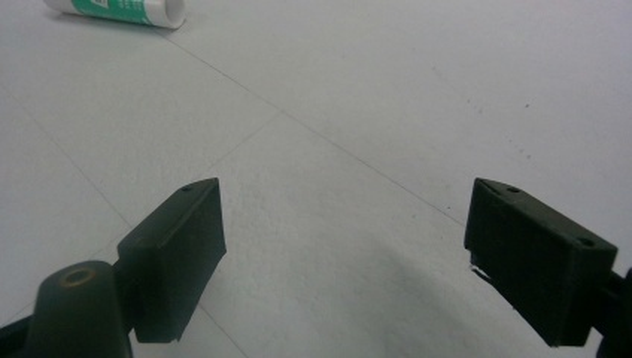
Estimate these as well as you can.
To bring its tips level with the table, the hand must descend 3.1 cm.
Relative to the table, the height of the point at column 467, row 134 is 0.0 cm.
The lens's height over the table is 12.7 cm.
